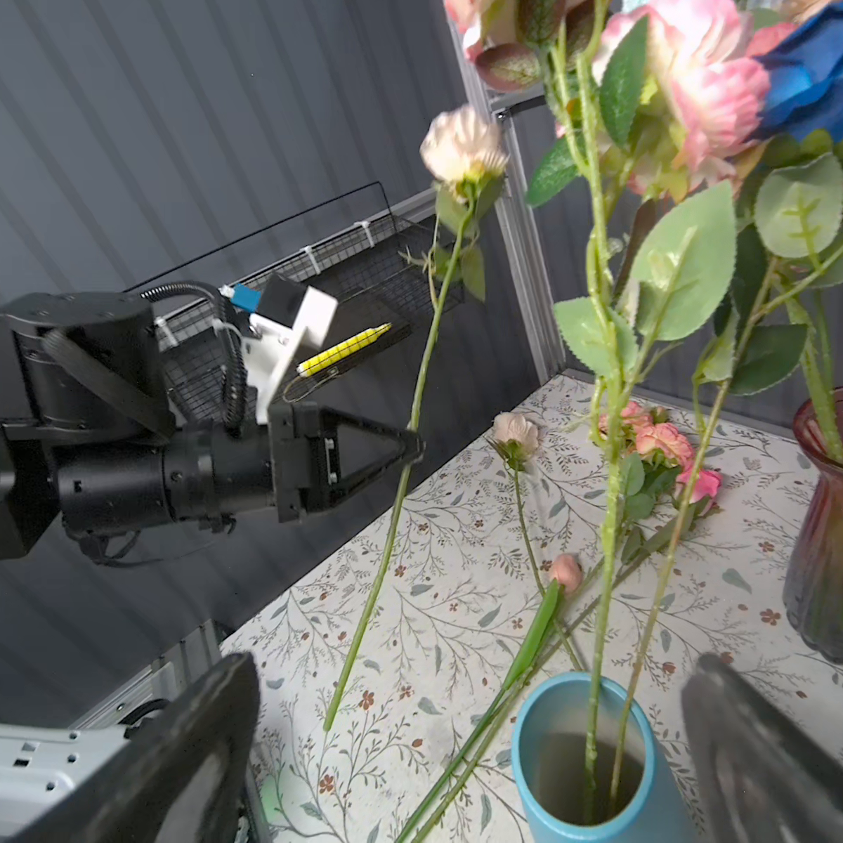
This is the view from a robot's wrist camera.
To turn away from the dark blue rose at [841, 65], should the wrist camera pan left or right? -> Left.
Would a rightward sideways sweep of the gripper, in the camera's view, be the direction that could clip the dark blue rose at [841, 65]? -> Yes.
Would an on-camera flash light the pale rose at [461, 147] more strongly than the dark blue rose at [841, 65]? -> No.
